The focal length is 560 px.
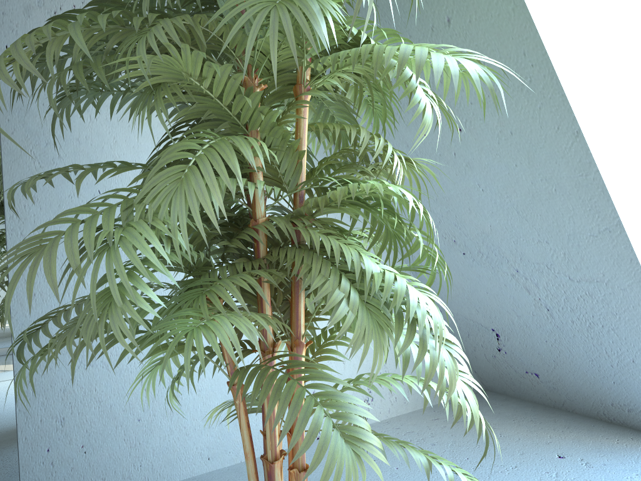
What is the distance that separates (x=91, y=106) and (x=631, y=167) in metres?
1.80

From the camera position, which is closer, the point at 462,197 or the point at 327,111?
the point at 327,111

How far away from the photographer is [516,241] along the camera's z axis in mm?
2086

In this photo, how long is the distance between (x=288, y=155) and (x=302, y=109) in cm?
10

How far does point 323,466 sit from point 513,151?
53.3 inches

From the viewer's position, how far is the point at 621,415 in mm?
2367

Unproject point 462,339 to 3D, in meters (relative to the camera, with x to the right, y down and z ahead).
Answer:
(0.73, 0.50, 2.83)

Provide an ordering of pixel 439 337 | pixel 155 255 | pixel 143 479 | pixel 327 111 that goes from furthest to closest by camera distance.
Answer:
1. pixel 143 479
2. pixel 327 111
3. pixel 439 337
4. pixel 155 255

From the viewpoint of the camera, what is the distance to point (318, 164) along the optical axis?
1200 mm

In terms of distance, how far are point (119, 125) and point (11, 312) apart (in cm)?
72

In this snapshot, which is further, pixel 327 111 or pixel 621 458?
pixel 621 458

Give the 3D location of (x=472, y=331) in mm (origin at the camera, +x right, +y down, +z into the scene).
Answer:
(744, 443, 2720)

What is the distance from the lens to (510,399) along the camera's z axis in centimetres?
284

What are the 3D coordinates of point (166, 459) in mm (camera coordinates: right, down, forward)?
(-569, 806, 2046)

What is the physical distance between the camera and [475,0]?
1.55 m

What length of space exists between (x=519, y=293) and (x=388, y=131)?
0.86m

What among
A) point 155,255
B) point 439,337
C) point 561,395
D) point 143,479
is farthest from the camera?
point 561,395

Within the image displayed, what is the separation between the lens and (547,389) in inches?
103

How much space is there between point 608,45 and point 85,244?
5.35ft

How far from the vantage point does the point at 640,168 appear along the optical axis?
70.0 inches

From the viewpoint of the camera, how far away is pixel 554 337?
232 cm

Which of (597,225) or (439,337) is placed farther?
(597,225)

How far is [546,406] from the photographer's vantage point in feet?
8.91
